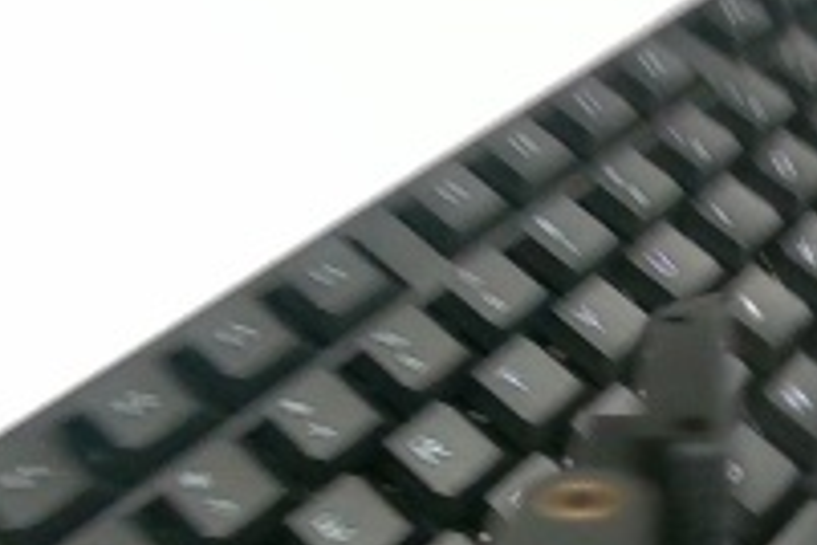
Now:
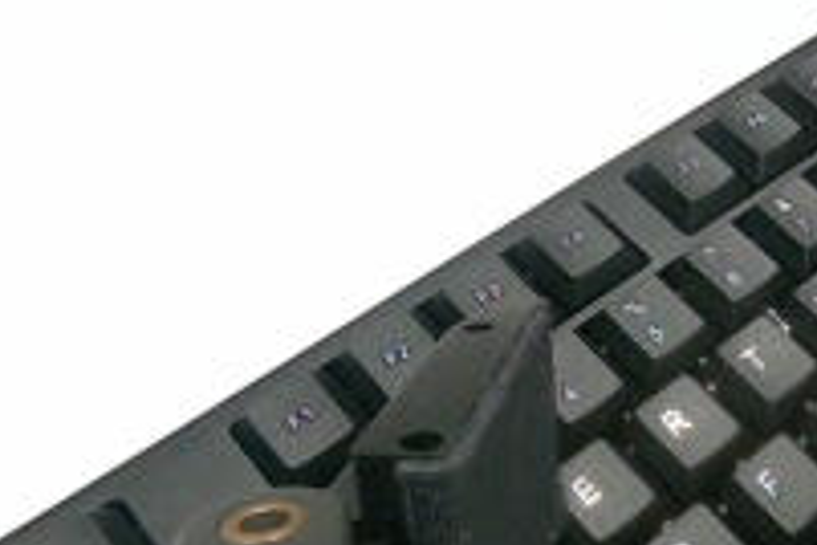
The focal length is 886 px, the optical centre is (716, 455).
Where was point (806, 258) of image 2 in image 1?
[572, 278]
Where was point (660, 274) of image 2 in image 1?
[421, 304]
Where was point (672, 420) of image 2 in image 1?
[428, 449]
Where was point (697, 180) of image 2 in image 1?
[464, 210]
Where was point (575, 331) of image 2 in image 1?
[329, 367]
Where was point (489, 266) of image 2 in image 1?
[247, 311]
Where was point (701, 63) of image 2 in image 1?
[490, 96]
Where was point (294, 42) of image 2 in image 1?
[60, 93]
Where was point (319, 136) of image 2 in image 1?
[84, 186]
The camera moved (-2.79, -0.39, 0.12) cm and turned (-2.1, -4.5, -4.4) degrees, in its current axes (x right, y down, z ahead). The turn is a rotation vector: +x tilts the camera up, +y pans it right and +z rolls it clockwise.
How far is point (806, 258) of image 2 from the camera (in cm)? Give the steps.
In image 1: (572, 278)
Lens distortion: small
With the camera's turn undone = (572, 278) rotated by (2.1, 4.5, 4.4) degrees = (657, 238)
Parallax in x = 657 - 806 = -149 px
Pixels from centre = 657 - 716 = -59 px
Depth = (focal length * move right - pixels from centre * move ahead) / parallax = (886 * (-2.79) - (-59) * 0.12) / (-149) = (-2471.94 - (-7.08)) / (-149) = -2464.86 / (-149) = 16.5 cm
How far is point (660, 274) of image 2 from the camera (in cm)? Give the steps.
In image 1: (421, 304)
Lens distortion: small
With the camera's turn undone = (421, 304) rotated by (2.1, 4.5, 4.4) degrees = (508, 255)
Parallax in x = 508 - 660 = -152 px
Pixels from centre = 508 - 716 = -208 px
Depth = (focal length * move right - pixels from centre * move ahead) / parallax = (886 * (-2.79) - (-208) * 0.12) / (-152) = (-2471.94 - (-24.96)) / (-152) = -2446.98 / (-152) = 16.1 cm
